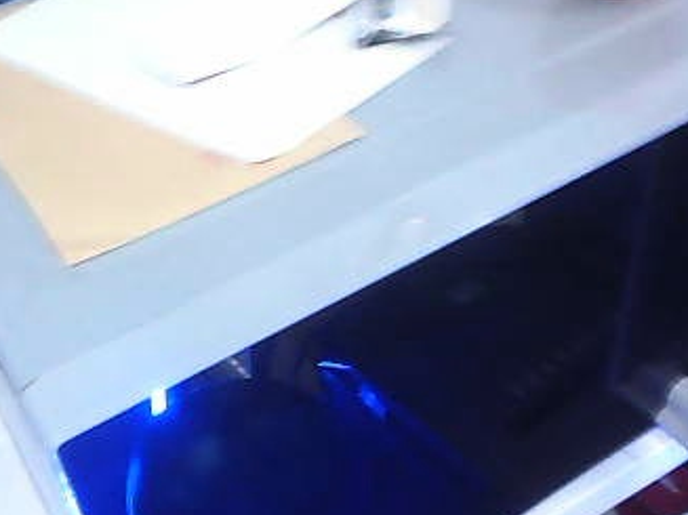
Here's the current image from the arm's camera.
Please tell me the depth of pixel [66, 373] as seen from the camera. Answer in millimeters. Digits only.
324
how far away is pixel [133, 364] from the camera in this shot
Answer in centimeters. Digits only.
32.6
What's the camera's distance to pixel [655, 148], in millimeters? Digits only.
468
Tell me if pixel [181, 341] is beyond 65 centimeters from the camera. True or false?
False
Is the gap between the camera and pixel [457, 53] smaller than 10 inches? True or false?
False
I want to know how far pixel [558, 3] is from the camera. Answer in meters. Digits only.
0.495
